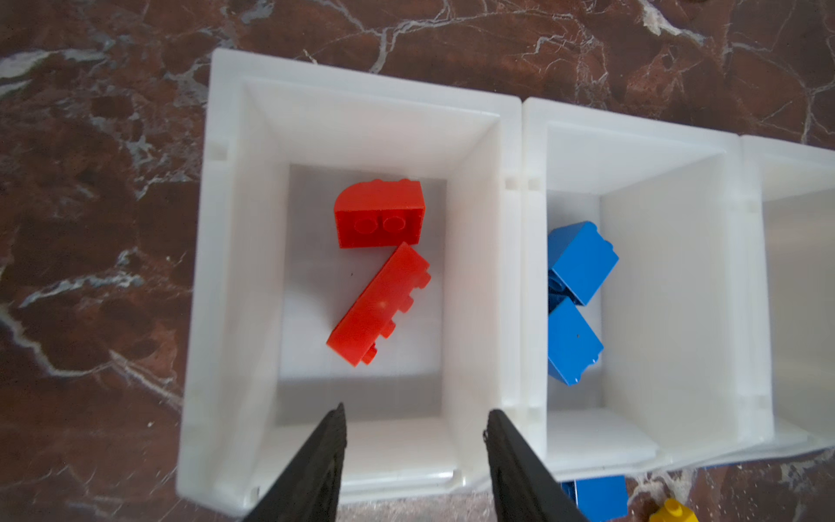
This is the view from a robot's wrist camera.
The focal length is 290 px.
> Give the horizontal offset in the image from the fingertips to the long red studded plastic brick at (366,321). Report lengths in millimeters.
left by 24 mm
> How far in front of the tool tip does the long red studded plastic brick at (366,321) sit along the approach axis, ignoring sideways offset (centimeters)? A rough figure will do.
about 6 cm
